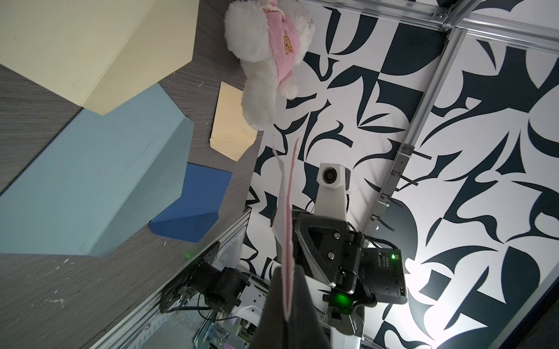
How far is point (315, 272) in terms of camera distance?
197mm

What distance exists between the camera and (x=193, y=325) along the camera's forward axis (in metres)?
0.662

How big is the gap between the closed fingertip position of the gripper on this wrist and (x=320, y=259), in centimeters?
10.4

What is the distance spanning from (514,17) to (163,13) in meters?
0.746

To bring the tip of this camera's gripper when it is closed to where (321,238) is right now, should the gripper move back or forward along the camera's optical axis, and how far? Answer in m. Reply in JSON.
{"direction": "forward", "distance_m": 0.116}

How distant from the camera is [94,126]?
0.689 feet

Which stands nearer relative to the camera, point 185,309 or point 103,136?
point 103,136

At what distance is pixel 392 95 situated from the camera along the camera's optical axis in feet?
1.974

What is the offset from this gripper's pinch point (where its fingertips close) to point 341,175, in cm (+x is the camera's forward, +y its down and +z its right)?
(16.0, -4.1, 7.5)

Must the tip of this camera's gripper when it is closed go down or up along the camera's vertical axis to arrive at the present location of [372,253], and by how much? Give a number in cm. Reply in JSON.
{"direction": "down", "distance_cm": 6.1}

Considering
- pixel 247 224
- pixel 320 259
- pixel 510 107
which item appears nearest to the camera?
pixel 320 259

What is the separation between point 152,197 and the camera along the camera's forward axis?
0.297 m

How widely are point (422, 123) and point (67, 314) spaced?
0.813 metres

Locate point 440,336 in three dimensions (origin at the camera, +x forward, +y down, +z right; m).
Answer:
(0.683, 0.557, 0.546)

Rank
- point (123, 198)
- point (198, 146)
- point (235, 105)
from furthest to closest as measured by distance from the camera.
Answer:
point (235, 105) → point (198, 146) → point (123, 198)

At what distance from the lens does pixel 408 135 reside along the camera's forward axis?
58.5 cm

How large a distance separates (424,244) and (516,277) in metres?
0.254

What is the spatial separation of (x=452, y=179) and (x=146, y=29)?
78.7 cm

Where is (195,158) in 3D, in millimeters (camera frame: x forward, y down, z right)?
(386, -18, -176)

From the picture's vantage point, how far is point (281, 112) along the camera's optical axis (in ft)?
2.339

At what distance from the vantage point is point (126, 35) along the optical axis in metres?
0.206

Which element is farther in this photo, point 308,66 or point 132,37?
point 308,66

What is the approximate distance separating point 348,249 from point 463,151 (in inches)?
23.24

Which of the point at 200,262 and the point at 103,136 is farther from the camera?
the point at 200,262

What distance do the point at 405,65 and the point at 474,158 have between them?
1.069ft

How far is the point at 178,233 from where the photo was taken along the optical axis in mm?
394

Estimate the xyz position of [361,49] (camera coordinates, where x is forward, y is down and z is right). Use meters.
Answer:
(0.606, -0.345, 0.238)
